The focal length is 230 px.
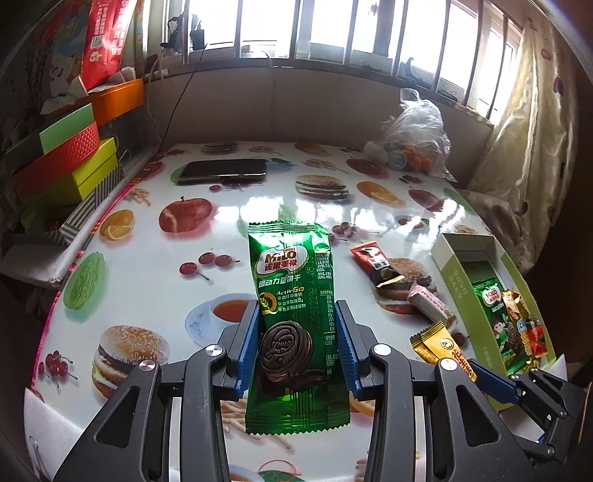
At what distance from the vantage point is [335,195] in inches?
14.39

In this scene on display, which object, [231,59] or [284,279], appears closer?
[284,279]

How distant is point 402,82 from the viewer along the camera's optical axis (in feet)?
1.481

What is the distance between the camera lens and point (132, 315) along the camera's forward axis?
0.607 feet

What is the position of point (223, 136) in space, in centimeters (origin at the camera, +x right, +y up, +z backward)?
(-18.6, 29.2, -52.2)

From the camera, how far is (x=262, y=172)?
380mm

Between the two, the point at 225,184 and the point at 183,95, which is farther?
the point at 183,95

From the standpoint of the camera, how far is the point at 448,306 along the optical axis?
0.744 feet

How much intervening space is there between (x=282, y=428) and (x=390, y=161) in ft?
1.802

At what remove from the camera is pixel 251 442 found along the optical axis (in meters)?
0.127

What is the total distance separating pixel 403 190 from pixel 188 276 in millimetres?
412

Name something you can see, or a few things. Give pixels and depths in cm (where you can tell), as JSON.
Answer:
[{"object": "bench", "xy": [148, 237], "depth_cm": 26.2}, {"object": "green biscuit packet", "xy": [293, 282], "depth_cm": 12.0}, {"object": "clear plastic bag", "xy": [411, 137]}, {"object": "phone", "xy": [222, 171], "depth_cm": 37.9}]

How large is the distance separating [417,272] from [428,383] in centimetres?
22.9

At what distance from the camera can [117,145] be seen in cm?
37.9

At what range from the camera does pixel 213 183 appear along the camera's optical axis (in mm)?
363

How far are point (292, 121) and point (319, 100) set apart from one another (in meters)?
0.092

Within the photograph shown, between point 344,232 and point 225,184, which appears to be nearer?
point 344,232

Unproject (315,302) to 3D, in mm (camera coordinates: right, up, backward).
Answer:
(11, -27, -115)
